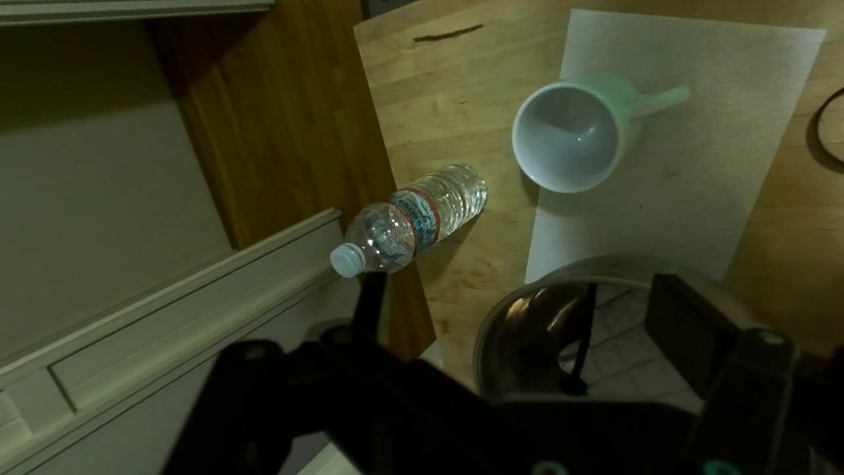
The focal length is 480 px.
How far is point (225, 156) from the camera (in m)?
2.352
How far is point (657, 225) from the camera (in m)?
0.434
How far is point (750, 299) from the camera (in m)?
0.413
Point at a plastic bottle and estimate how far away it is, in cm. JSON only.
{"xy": [399, 225], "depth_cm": 41.6}
